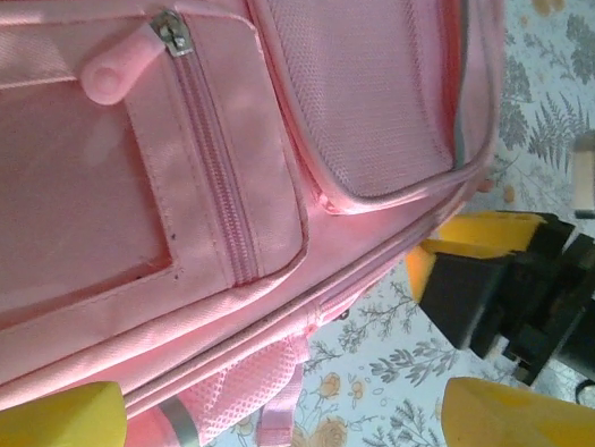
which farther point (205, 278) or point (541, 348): point (541, 348)
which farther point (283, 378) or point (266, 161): point (283, 378)
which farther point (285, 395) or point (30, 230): point (285, 395)
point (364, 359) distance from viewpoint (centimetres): 34.5
